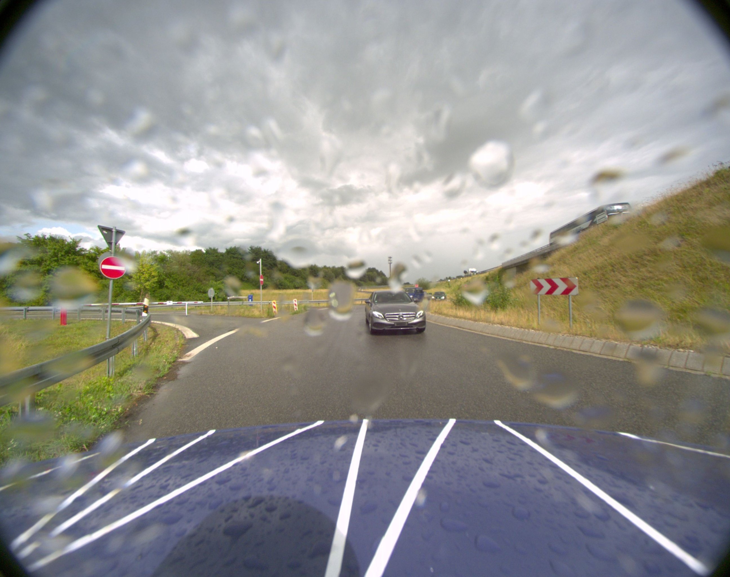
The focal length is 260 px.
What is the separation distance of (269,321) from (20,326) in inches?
474

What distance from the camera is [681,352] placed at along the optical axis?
5.00m

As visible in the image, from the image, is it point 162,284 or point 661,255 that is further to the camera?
point 162,284

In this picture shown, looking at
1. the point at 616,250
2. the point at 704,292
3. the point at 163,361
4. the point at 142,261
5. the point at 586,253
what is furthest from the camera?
the point at 142,261

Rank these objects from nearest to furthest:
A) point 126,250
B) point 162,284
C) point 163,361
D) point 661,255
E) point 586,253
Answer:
1. point 163,361
2. point 661,255
3. point 586,253
4. point 162,284
5. point 126,250

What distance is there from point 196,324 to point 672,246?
797 inches

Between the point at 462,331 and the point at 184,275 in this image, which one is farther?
the point at 184,275

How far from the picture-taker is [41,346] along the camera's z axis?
27.1ft

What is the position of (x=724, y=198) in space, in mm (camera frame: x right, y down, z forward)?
(13652, -3526, 9784)

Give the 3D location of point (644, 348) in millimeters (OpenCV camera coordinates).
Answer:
(5792, 1184, 5343)

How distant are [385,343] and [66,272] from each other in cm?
4271

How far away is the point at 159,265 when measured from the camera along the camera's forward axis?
34.6 meters

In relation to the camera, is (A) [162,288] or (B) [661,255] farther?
(A) [162,288]

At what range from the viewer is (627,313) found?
8021 millimetres

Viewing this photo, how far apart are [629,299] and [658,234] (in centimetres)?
443

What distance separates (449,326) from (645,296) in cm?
617

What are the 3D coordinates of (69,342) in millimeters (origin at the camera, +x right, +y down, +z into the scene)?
(-10213, 1756, 8826)

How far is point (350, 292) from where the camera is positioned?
78.9 meters

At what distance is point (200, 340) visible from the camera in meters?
8.51

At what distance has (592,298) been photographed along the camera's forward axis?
9675mm

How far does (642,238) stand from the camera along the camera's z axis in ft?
33.5

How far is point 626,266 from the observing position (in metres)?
10.1

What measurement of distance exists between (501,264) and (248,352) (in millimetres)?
62818
